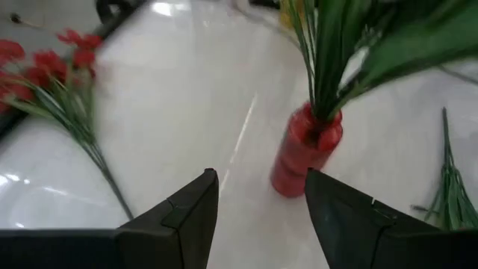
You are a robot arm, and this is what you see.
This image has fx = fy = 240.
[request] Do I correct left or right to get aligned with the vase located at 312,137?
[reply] To center on the vase located at 312,137, the arm must translate right.
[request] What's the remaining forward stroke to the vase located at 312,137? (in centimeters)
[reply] The approach depth from the fingertips to the vase located at 312,137 is about 10.5 centimetres.
